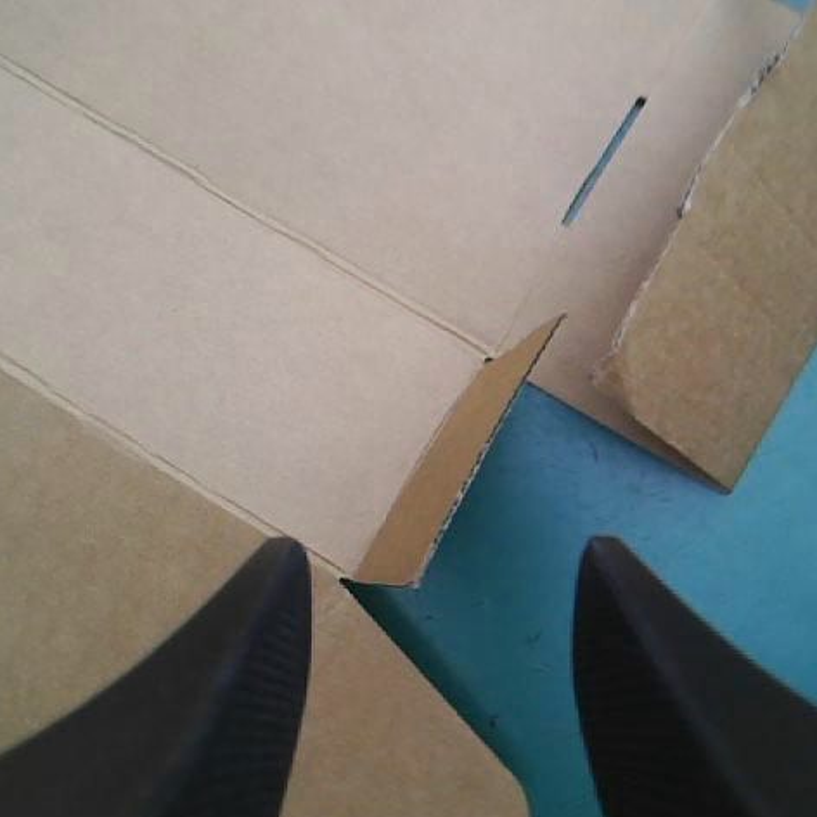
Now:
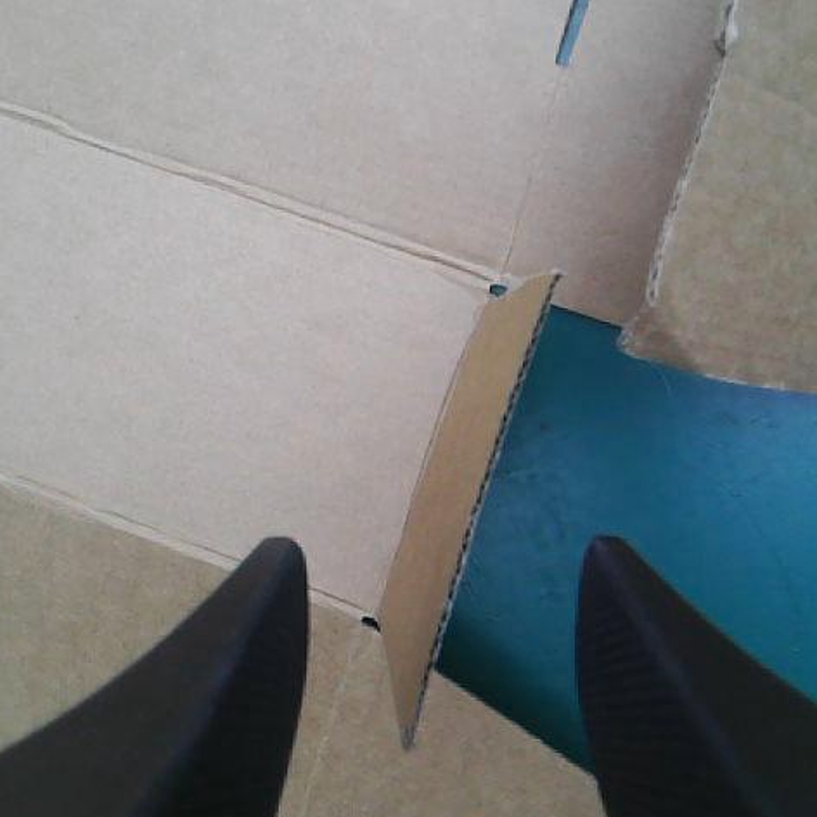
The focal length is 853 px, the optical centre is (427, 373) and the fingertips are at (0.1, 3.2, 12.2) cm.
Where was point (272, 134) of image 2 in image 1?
[356, 222]
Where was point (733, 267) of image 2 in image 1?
[663, 348]
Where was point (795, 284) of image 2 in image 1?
[698, 378]
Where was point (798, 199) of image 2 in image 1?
[708, 322]
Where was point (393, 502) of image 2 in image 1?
[383, 494]
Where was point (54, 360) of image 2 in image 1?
[147, 336]
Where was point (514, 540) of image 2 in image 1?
[460, 556]
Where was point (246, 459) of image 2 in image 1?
[277, 440]
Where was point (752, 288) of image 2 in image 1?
[672, 368]
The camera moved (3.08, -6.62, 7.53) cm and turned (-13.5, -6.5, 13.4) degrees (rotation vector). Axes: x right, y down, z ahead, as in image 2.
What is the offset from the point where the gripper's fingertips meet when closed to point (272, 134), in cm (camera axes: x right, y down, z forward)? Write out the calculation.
In image 1: (356, 222)
Lens distortion: small
Corrected for the turn = (356, 222) rotated by (13.5, 6.5, -13.4) degrees = (391, 16)
Shift in x = 391 - 272 = 119 px
Pixels from centre = 391 - 427 = -36 px
Depth = (focal length * move right - pixels from centre * move ahead) / shift = (853 * 3.08 - (-36) * 7.53) / 119 = (2627.24 - (-271.08)) / 119 = 2898.32 / 119 = 24.4 cm
Right of the camera = (x - centre x) * depth / focal length = (272 - 427) * 24.4 / 853 = -4.4 cm
Down from the camera = (y - centre y) * depth / focal length = (134 - 373) * 24.4 / 853 = -6.8 cm
Offset = (right, down, depth) - fingertips = (-4.4, -6.8, 24.4) - (0.1, 3.2, 12.2) = (-4.5, -10.0, 12.2) cm
Would closing now pinch that exact spot? no
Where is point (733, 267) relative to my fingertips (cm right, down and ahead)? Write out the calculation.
In image 1: (663, 348)
Lens distortion: small
Corrected for the turn = (663, 348) rotated by (13.5, 6.5, -13.4) degrees = (746, 66)
Shift in y = 66 - 267 = -201 px
Pixels from centre = 66 - 373 = -307 px
Depth = (focal length * move down - pixels from centre * move ahead) / shift = (853 * (-6.62) - (-307) * 7.53) / (-201) = (-5646.86 - (-2311.71)) / (-201) = -3335.15 / (-201) = 16.6 cm
Right of the camera = (x - centre x) * depth / focal length = (733 - 427) * 16.6 / 853 = 6.0 cm
Down from the camera = (y - centre y) * depth / focal length = (267 - 373) * 16.6 / 853 = -2.1 cm
Offset = (right, down, depth) - fingertips = (6.0, -2.1, 16.6) - (0.1, 3.2, 12.2) = (5.9, -5.3, 4.4) cm
Would closing now pinch that exact spot? no
